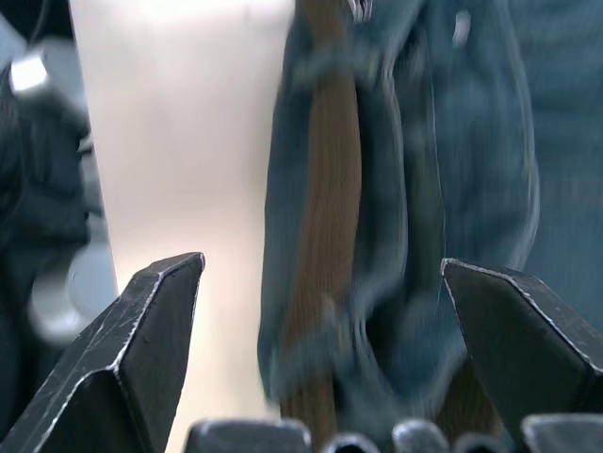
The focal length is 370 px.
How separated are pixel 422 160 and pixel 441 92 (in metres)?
0.034

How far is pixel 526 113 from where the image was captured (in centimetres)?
16.8

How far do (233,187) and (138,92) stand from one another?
9.0 cm

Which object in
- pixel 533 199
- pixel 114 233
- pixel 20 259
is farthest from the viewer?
pixel 20 259

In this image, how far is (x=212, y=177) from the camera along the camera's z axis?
0.206 metres

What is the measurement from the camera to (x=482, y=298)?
85 millimetres

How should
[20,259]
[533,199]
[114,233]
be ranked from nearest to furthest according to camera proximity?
[533,199]
[114,233]
[20,259]

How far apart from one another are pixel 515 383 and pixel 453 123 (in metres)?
0.123

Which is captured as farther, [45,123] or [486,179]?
[45,123]

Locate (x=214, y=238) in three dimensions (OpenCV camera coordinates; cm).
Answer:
(-4.9, 0.7, 19.7)

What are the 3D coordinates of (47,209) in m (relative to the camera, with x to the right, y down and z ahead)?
(-0.231, -0.014, 0.324)

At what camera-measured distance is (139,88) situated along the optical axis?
22.6 centimetres

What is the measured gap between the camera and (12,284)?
12.47 inches

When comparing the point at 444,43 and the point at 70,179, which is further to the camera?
the point at 70,179

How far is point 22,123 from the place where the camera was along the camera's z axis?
1.073 feet

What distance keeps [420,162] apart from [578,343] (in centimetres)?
11.9

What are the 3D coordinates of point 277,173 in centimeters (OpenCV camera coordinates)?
(-1.3, -2.4, 16.9)

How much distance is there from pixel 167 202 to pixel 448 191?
14.7cm

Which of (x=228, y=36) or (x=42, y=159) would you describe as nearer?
(x=228, y=36)

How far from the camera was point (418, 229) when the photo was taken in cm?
16.1

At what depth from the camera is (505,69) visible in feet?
0.554

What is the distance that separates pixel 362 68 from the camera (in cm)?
16.2

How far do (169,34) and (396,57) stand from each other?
151mm
